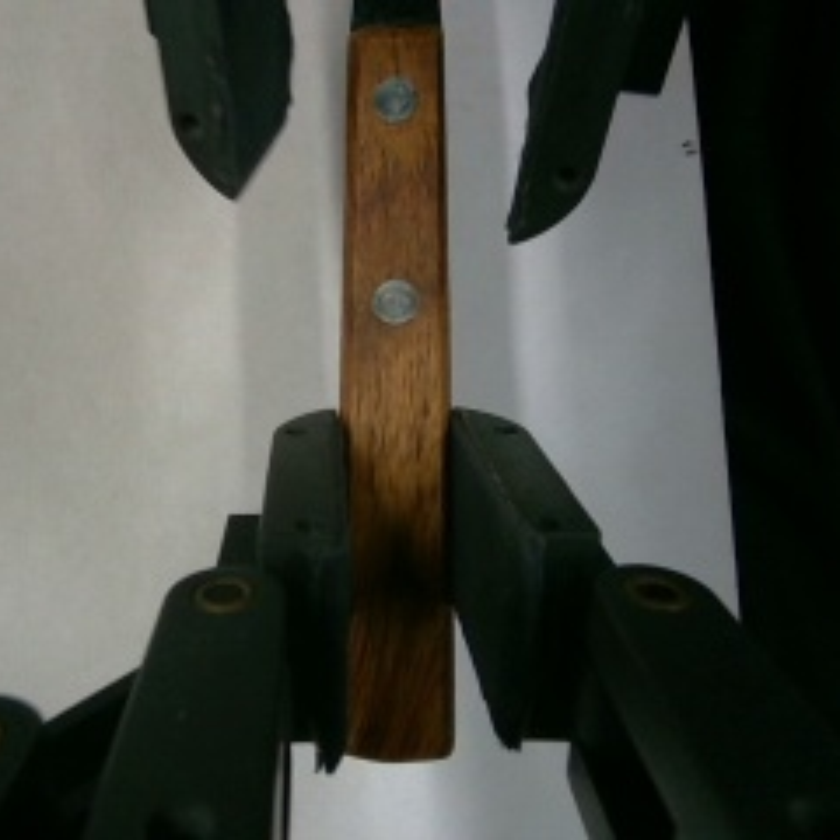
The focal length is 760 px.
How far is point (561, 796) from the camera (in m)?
0.139
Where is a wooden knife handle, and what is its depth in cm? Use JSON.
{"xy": [397, 351], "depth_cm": 8.5}
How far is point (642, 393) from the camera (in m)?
0.141
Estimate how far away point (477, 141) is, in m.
0.145
